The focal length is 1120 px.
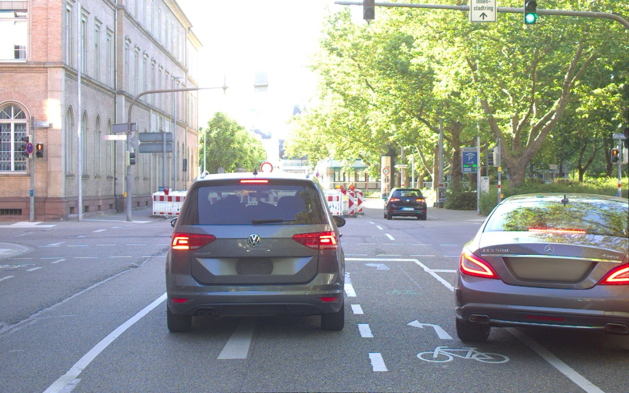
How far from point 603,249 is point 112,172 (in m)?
43.9

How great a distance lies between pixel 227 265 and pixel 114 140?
42.5 meters

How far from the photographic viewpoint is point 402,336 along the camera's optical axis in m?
11.1

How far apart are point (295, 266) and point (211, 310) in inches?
35.2

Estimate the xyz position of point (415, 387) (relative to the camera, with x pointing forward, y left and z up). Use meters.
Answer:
(8.42, -0.77, -1.46)

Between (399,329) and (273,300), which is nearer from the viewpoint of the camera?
(273,300)

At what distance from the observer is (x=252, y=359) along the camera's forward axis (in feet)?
31.6

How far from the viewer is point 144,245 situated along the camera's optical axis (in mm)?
27035

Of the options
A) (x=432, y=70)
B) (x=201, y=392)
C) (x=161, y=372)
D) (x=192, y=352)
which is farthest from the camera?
(x=432, y=70)

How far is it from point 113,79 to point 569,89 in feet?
78.3

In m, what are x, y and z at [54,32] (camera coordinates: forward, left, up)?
(43.01, 9.88, 6.07)

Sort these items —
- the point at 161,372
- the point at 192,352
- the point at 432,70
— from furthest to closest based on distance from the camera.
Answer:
the point at 432,70 → the point at 192,352 → the point at 161,372

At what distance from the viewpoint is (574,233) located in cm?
954

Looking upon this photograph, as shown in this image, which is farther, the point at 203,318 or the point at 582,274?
the point at 203,318

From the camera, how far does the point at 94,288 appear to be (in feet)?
54.6

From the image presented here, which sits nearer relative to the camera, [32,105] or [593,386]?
[593,386]

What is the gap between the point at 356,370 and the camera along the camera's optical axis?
911 cm

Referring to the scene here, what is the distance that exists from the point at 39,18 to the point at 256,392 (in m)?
37.3

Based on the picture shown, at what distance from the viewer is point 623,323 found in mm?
9079

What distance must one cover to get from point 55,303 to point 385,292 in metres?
4.46

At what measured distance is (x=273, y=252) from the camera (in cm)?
1055

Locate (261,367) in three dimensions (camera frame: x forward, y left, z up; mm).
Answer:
(9182, 420, -1423)

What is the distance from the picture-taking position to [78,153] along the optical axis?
45085 millimetres
